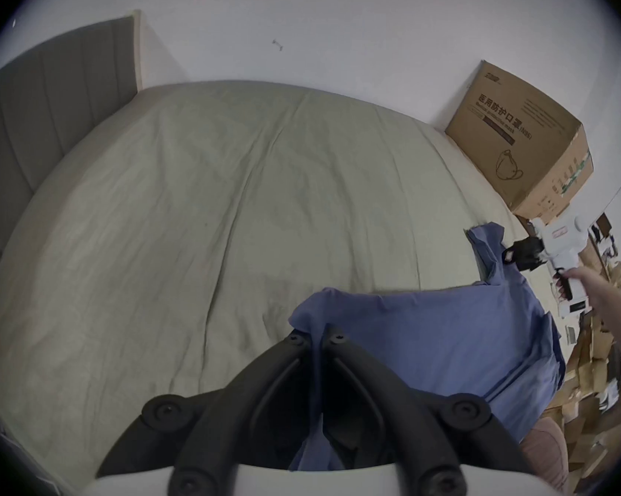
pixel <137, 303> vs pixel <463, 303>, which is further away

Pixel <463, 303>

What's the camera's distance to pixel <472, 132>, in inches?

Roughly 27.9 in

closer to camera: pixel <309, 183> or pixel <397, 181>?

Pixel <309, 183>

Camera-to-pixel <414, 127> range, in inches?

Roughly 27.9 in

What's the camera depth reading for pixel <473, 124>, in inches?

Roughly 27.3 in

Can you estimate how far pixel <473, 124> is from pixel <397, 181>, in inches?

Roughly 32.0 in

